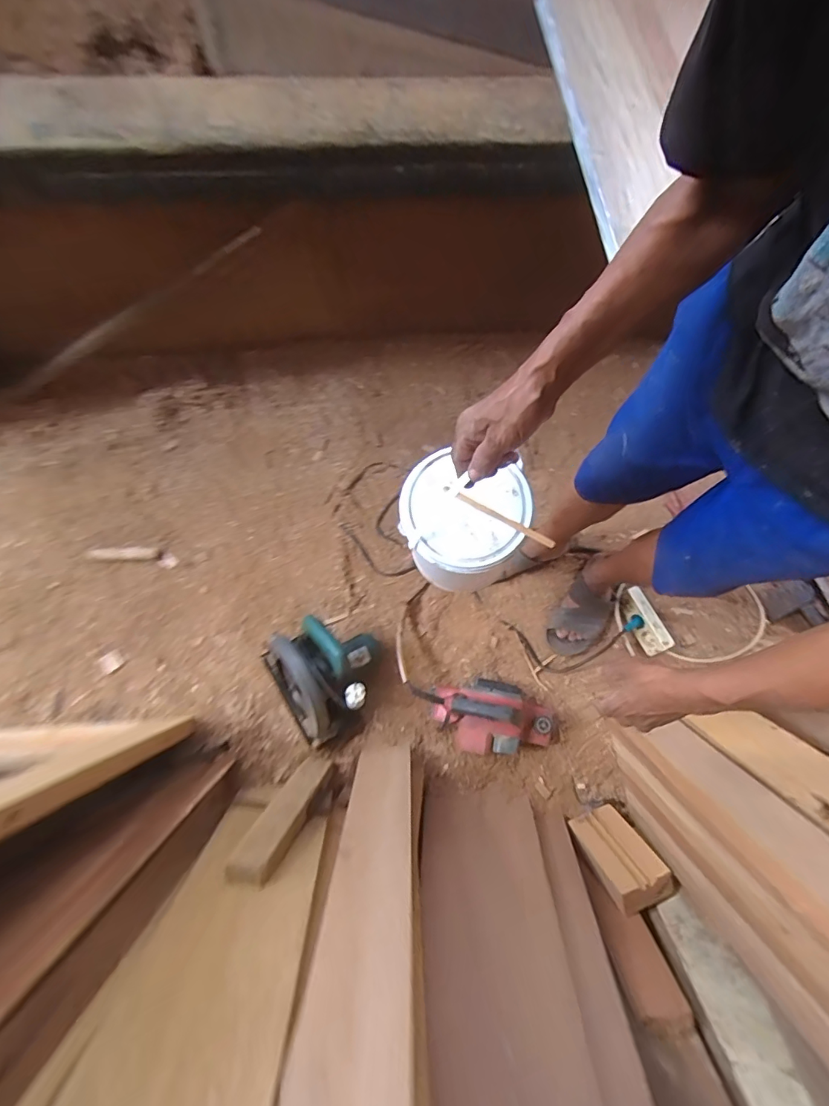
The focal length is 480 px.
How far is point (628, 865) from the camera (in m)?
0.927
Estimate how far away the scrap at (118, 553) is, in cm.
118.8
